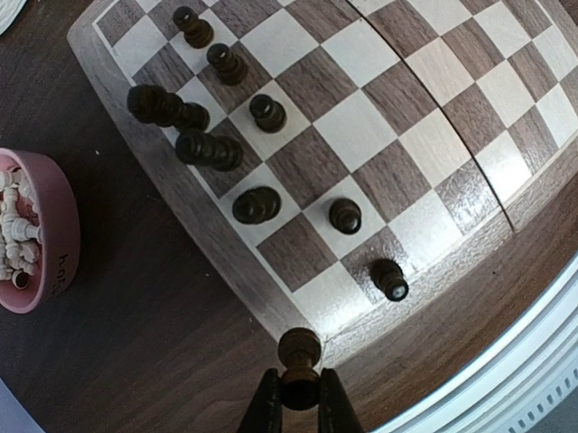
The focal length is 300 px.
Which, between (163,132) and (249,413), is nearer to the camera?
(249,413)

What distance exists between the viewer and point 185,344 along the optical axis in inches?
7.58

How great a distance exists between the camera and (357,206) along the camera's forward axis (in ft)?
0.466

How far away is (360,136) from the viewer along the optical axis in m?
0.140

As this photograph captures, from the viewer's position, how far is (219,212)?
0.152m

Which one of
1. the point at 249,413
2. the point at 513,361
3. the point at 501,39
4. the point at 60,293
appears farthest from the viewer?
the point at 60,293

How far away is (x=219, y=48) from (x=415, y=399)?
9.72 inches

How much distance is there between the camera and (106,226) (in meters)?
0.185

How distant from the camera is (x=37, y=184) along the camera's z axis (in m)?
0.148

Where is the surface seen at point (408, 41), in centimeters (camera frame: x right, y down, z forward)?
(5.8, -9.5, 13.0)

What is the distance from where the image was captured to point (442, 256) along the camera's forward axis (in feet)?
0.475

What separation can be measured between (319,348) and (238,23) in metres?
0.161

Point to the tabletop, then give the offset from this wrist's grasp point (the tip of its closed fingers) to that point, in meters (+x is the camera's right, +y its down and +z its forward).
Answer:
(163, 362), offset (-0.100, 0.049, 0.104)

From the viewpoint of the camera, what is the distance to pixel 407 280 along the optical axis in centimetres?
14.8

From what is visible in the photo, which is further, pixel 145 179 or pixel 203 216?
pixel 145 179

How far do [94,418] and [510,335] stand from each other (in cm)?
38.1

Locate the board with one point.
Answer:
(361, 126)

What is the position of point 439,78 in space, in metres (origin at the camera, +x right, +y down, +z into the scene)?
(0.073, -0.076, 0.132)

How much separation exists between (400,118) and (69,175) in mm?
227
